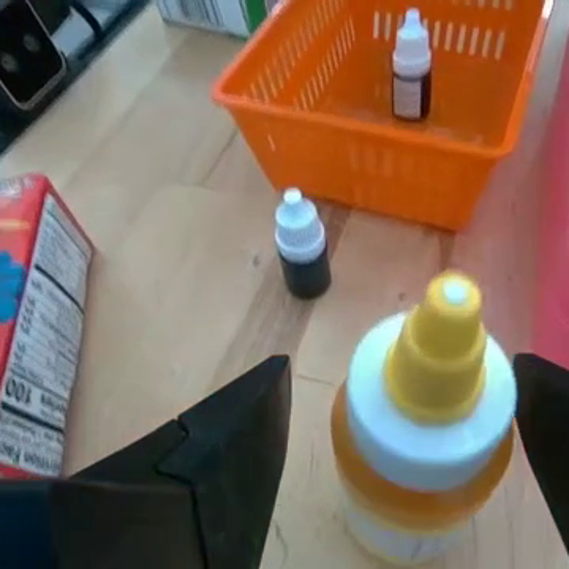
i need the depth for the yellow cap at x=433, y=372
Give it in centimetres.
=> The depth is 7.7 cm.
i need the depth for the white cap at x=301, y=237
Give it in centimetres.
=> The depth is 17.6 cm.
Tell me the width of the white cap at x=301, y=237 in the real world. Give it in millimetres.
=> About 15 mm across.
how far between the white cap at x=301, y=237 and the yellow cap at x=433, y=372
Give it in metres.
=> That's roughly 0.107 m.
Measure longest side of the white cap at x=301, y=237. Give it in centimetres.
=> 2.5 cm.
